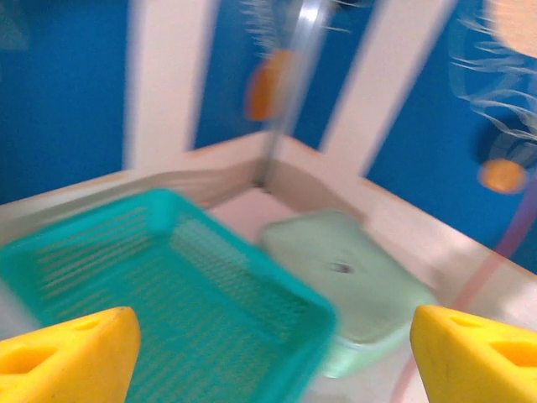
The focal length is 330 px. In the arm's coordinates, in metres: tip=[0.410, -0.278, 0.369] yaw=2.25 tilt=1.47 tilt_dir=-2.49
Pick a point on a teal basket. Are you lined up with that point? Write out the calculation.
Teal basket: at (236, 332)
Where the gripper would land if lowered vertically: below the picture
Gap right in the picture ~ 0.035 m
Gap up in the picture ~ 0.248 m
Picture right, in the arm's axes = (cos(yaw), sin(yaw)) = (cos(2.25), sin(2.25)) = (-0.628, 0.778)
Picture up, in the arm's axes = (-sin(yaw), cos(yaw)) = (-0.778, -0.628)
Move = gap right * picture right + gap up * picture up = 0.035 * (-0.628, 0.778) + 0.248 * (-0.778, -0.628) = (-0.215, -0.129) m
Target = tip + move = (0.410, -0.278) + (-0.215, -0.129) = (0.195, -0.407) m
Length of the move = sqrt((-0.215)**2 + (-0.129)**2) = 0.251 m
Lined up (within 0.02 m)? 0.251 >= 0.02, so no
